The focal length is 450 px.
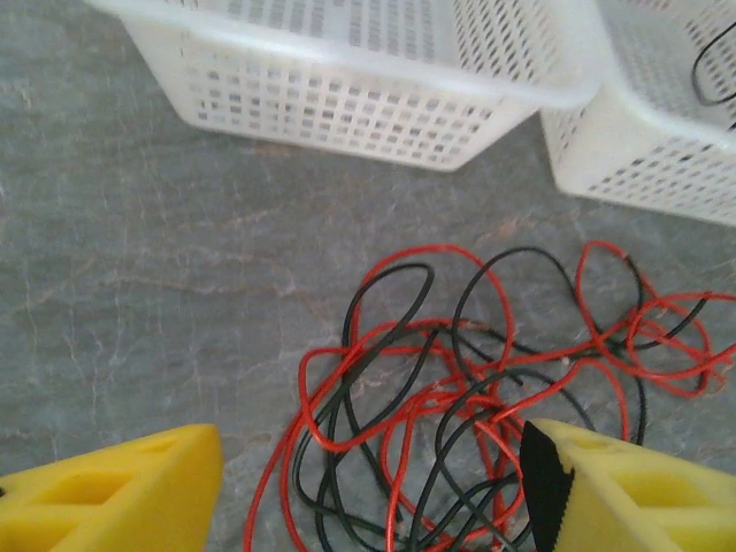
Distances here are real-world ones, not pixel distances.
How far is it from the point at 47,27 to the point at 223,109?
156 millimetres

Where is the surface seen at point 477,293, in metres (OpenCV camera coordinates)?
(0.072, 0.010, 0.284)

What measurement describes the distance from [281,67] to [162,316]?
0.454 ft

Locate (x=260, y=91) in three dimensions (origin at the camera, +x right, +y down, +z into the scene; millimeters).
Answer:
(-54, -98, 238)

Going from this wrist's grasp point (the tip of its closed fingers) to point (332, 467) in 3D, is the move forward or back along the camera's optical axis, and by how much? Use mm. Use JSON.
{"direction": "forward", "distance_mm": 121}

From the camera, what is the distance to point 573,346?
0.283 meters

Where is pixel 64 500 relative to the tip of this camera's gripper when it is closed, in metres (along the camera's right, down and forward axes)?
(-0.047, 0.000, -0.024)

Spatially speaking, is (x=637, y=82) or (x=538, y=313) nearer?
(x=538, y=313)

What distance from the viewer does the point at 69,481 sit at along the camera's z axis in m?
0.071

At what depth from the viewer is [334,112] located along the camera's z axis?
9.95 inches

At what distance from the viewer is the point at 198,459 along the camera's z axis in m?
0.084

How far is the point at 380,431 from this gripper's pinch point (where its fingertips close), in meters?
0.145

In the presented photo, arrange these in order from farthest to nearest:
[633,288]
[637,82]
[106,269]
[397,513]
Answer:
[637,82]
[633,288]
[106,269]
[397,513]

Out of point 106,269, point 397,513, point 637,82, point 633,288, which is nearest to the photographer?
point 397,513

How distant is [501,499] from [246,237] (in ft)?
0.648

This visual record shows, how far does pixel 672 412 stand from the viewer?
0.277 meters

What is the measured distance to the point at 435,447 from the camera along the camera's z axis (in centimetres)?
22.2

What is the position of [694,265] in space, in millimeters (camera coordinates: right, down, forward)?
(253, -9, 341)

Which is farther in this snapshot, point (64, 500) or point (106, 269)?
point (106, 269)

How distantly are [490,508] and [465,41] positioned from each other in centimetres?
33.3

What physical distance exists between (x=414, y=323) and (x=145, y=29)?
196 mm

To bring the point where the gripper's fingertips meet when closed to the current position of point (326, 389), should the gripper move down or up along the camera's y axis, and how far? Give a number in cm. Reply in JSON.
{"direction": "down", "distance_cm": 2.2}

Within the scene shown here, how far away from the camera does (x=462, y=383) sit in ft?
0.824

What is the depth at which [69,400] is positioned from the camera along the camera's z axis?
0.677ft

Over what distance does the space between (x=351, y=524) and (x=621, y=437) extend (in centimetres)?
16.7

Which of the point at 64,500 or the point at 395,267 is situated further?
the point at 395,267

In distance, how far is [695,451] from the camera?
0.269 metres
